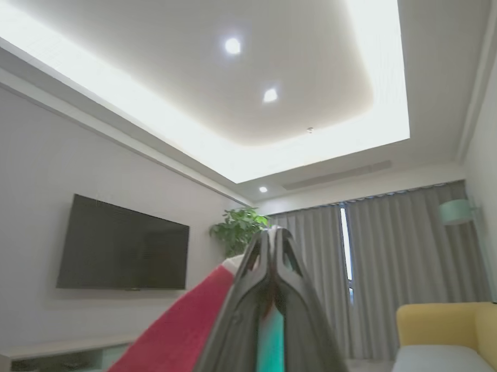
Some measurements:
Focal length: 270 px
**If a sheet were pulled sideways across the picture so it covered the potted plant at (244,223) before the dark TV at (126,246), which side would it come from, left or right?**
Right.

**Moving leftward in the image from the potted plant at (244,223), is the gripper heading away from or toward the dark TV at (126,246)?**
Toward.

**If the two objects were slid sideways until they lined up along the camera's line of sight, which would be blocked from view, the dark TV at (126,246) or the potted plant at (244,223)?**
The potted plant.

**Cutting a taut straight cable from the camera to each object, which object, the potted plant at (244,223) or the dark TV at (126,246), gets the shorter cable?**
The dark TV.

